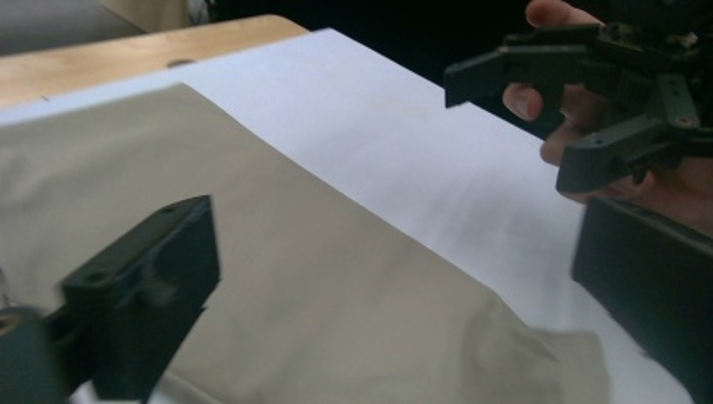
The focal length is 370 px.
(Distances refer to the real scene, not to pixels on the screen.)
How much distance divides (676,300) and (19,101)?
0.410 m

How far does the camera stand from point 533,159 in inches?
17.23

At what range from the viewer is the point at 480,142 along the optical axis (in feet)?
1.411

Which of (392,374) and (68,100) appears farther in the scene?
(68,100)

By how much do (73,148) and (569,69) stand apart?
321mm

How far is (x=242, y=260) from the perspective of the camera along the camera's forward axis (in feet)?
0.725

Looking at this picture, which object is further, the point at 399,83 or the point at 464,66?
the point at 399,83

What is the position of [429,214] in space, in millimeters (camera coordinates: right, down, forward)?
(62, 10, 311)

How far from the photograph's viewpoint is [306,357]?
0.192 meters

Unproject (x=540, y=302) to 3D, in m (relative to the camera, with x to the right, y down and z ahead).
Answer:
(0.140, 0.076, 0.276)

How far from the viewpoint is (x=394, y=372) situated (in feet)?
0.656

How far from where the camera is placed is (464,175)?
0.369m

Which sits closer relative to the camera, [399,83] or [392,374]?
[392,374]

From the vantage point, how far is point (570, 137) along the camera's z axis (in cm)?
22.9

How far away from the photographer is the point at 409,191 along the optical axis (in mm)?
325

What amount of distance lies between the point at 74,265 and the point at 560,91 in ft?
0.964

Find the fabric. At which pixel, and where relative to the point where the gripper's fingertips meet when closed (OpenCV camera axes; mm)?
(295,278), offset (-47, 45, 112)

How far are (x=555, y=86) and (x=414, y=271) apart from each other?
149 mm
